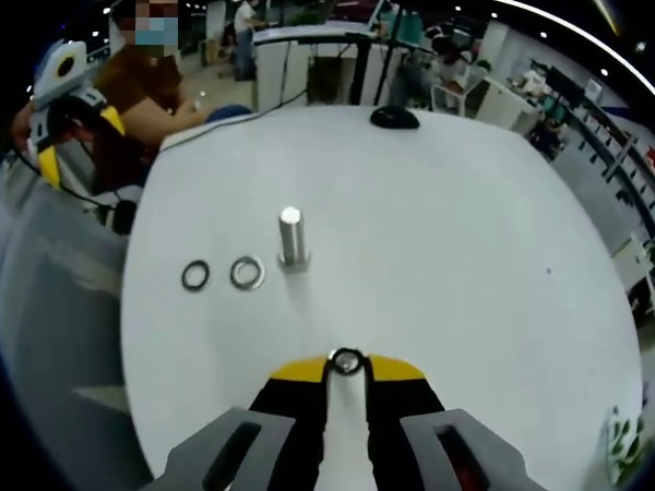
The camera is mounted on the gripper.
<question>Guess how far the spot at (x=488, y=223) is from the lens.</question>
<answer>0.287 metres</answer>
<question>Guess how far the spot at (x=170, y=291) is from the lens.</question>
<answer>0.196 metres</answer>
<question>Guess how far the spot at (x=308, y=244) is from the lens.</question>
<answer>0.239 metres</answer>
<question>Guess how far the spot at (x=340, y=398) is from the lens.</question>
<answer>0.158 metres</answer>
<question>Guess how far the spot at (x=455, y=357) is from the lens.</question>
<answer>0.180 metres</answer>
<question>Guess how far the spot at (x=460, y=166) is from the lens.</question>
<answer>0.363 metres</answer>
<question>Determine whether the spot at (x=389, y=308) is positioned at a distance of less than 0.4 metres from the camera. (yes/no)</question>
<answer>yes</answer>
